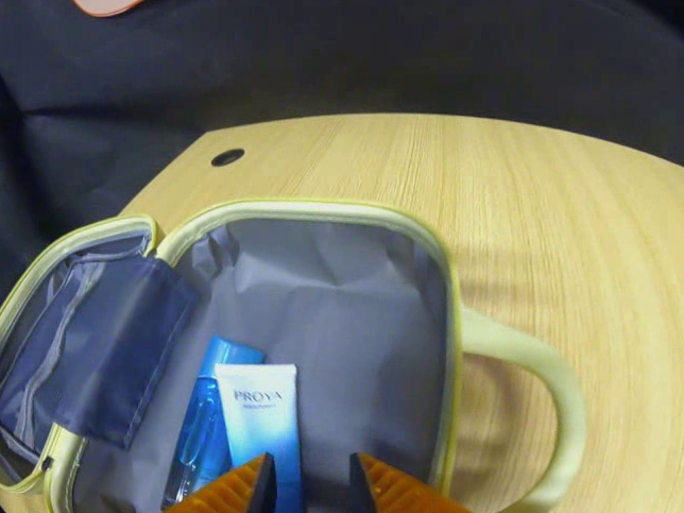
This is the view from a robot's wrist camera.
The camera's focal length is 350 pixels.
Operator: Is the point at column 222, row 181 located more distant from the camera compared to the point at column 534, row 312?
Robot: yes
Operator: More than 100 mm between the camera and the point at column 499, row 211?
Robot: yes
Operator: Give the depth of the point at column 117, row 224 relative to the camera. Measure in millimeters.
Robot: 283 mm
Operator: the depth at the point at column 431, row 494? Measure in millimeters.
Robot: 87 mm
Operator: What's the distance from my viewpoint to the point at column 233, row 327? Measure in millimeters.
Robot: 255 mm
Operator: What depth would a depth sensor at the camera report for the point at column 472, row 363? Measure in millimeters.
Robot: 212 mm
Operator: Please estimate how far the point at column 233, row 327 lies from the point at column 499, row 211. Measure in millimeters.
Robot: 275 mm
